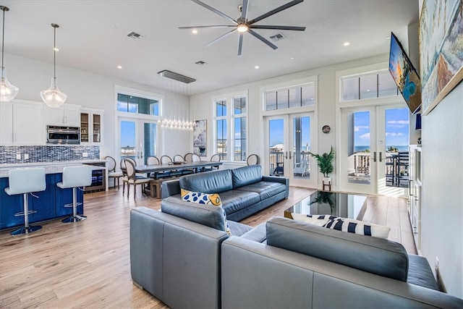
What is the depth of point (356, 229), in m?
1.235
